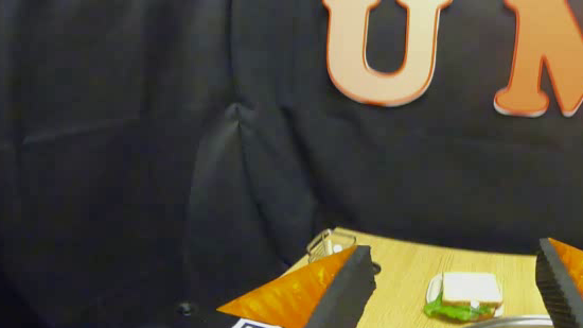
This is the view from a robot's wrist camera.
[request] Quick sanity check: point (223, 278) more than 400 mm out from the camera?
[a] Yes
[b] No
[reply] [a]
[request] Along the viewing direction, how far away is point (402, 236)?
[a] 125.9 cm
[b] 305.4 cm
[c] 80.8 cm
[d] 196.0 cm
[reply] [c]
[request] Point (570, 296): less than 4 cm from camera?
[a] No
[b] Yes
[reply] [a]
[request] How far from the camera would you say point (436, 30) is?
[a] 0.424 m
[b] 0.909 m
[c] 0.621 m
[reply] [c]
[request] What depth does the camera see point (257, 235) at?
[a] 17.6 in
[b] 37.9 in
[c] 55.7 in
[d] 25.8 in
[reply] [b]
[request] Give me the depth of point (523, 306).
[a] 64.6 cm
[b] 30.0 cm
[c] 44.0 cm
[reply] [c]
